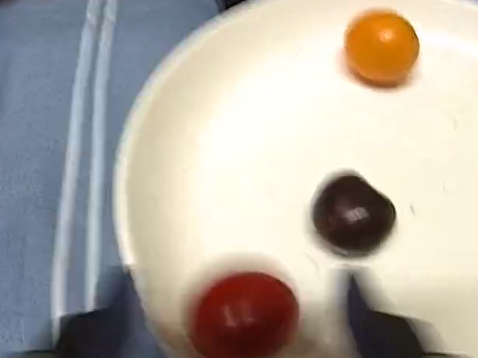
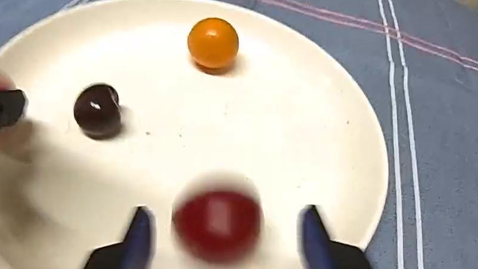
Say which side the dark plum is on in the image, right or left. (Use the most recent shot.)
left

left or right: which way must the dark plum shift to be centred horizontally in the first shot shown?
left

